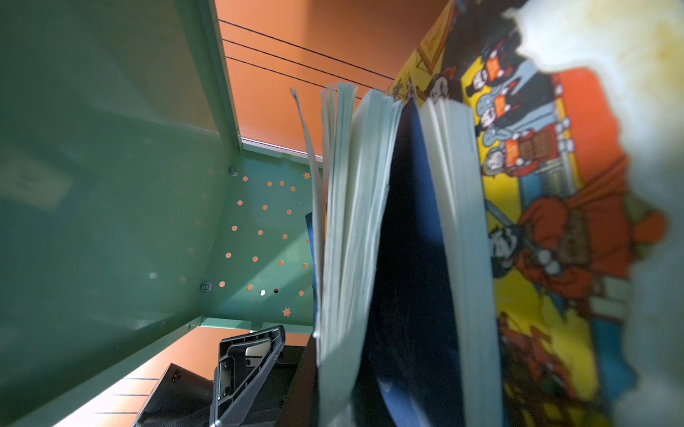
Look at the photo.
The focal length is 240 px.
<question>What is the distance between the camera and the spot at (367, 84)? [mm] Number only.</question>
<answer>456</answer>
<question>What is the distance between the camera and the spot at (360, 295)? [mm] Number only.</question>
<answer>75</answer>
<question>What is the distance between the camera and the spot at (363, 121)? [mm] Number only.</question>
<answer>80</answer>
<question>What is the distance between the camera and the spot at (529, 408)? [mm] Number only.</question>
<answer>63</answer>
